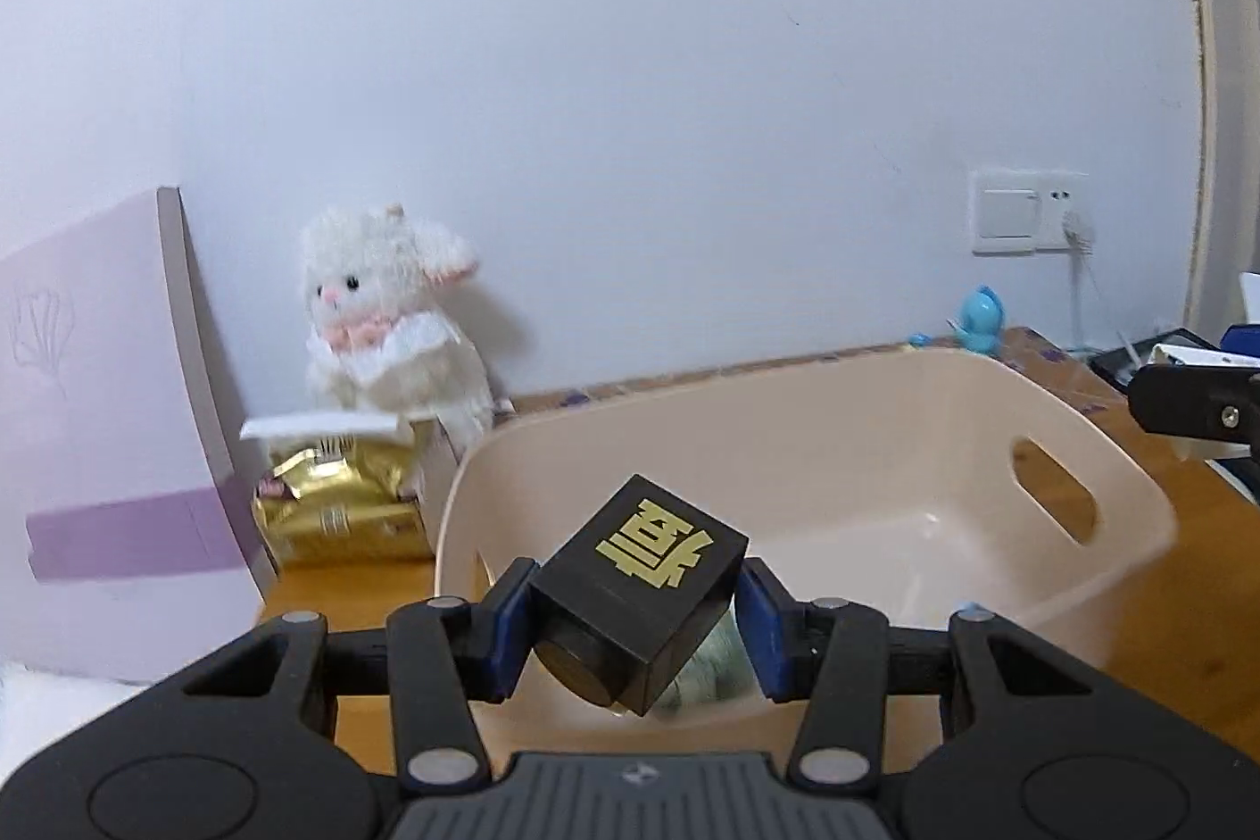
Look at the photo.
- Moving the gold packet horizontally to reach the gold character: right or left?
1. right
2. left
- 1
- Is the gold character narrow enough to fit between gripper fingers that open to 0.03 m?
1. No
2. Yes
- 2
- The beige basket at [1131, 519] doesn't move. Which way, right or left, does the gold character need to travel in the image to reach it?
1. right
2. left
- 1
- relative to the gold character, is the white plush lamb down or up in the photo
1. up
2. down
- 1
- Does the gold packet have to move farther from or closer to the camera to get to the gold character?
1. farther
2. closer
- 2
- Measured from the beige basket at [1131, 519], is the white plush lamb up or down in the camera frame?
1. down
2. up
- 2
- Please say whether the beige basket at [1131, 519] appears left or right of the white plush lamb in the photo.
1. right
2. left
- 1
